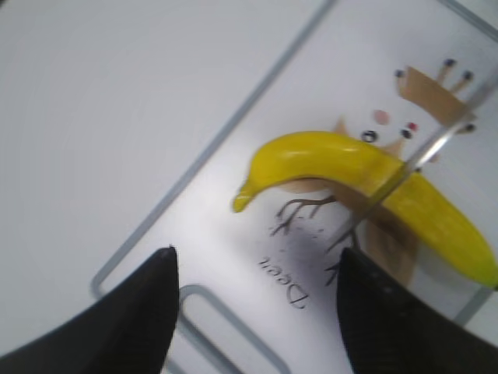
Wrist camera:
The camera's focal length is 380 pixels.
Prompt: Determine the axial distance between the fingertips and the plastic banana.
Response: approx. 15.6cm

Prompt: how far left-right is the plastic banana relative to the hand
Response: right by 5.7cm

